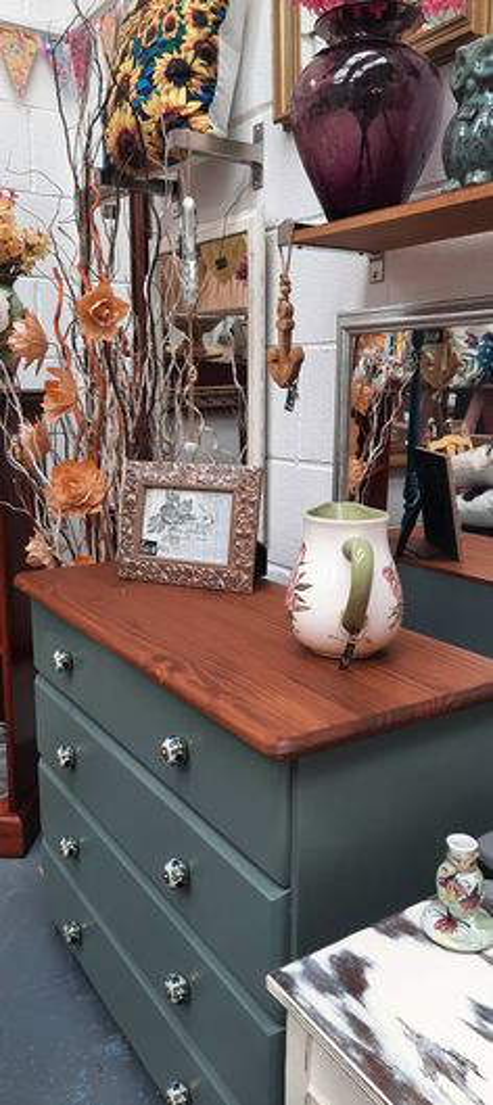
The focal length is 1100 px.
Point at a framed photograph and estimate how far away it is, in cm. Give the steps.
Pixel: (191, 525)
Endpoints: (122, 519), (255, 529)
Apparent size = √((255 - 122)² + (529 - 519)²) = 133 px
Real size ≈ 22.2 cm
Depth = focal length × real size / apparent size = 1100 × 22.2 / 133 = 183.6 cm
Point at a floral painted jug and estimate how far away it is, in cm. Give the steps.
Pixel: (345, 583)
Endpoints: (345, 504), (345, 665)
Apparent size = 665 - 504 = 161 px
Real size ≈ 21.5 cm
Depth = focal length × real size / apparent size = 1100 × 21.5 / 161 = 146.9 cm
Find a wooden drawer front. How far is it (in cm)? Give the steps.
Pixel: (170, 834)
Endpoints: (36, 696), (283, 959)
Apparent size = √((283 - 36)² + (959 - 696)²) = 361 px
Real size ≈ 50.2 cm
Depth = focal length × real size / apparent size = 1100 × 50.2 / 361 = 153.0 cm
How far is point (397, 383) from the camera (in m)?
1.759
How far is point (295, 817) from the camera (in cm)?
134.6
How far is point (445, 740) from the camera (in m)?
1.446
